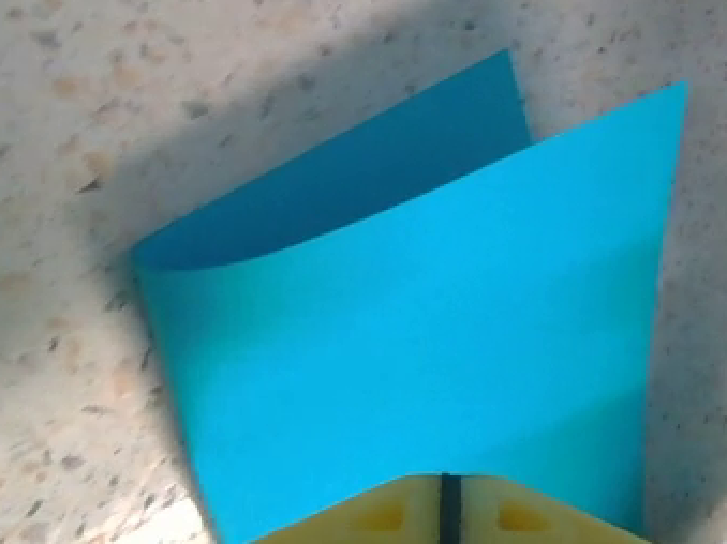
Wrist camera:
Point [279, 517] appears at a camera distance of 147 millimetres.
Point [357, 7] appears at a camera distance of 146 millimetres.
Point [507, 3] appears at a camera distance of 171 millimetres.
